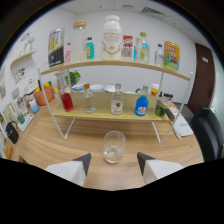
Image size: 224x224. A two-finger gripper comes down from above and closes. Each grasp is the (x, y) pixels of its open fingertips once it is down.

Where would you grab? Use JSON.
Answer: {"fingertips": [[101, 143], [128, 145]]}

